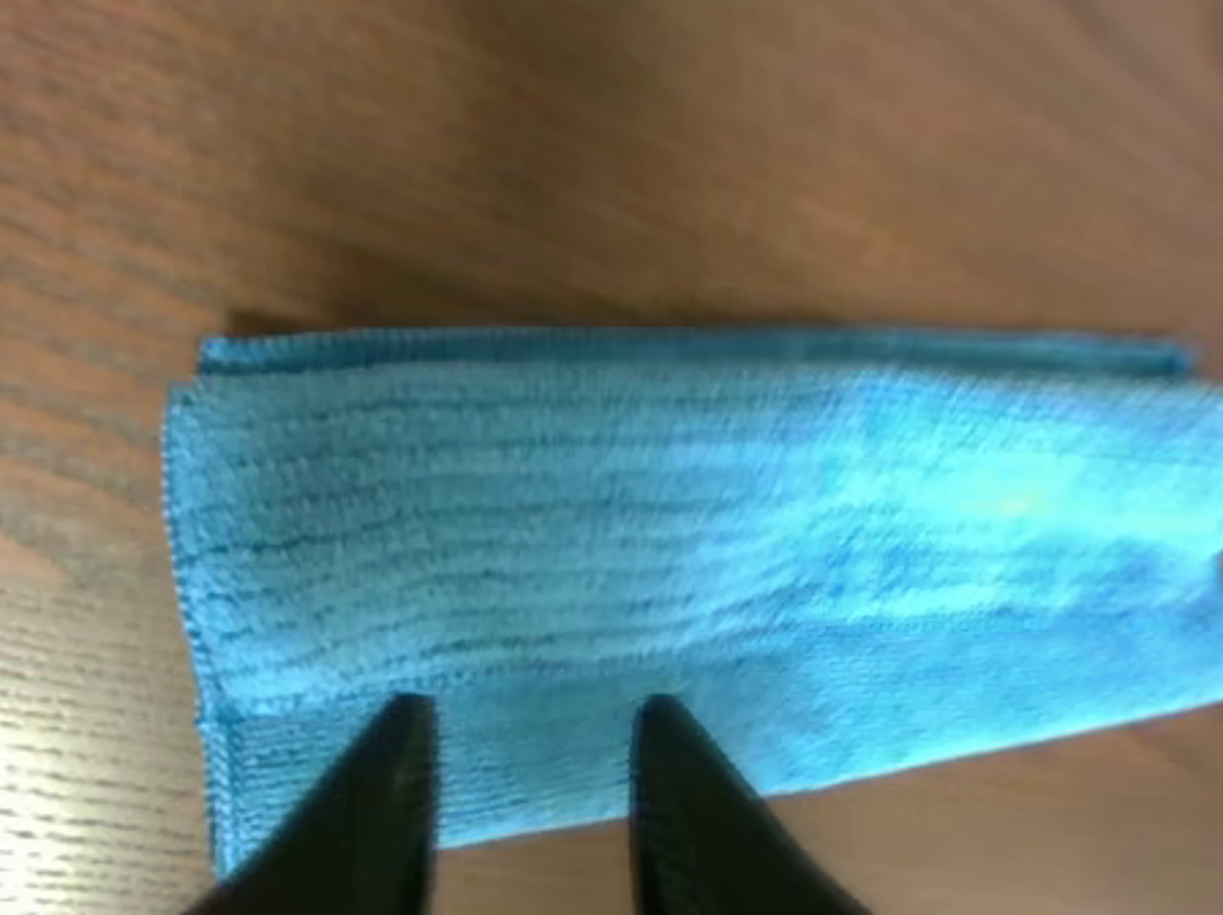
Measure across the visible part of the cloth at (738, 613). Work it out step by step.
True size ~ 11.7 cm
Edge pixels: (707, 330), (757, 785)
Size in pixels = sqrt((757 - 707)**2 + (785 - 330)**2) = 458 px
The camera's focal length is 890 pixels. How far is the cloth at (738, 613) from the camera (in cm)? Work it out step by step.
Depth = focal length * true size / size in pixels = 890 * 11.7 / 458 = 22.7 cm
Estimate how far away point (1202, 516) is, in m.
0.266
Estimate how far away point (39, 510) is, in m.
0.181
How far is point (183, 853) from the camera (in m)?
0.190
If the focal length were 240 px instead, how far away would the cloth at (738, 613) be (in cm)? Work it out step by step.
Depth = focal length * true size / size in pixels = 240 * 11.7 / 458 = 6.1 cm
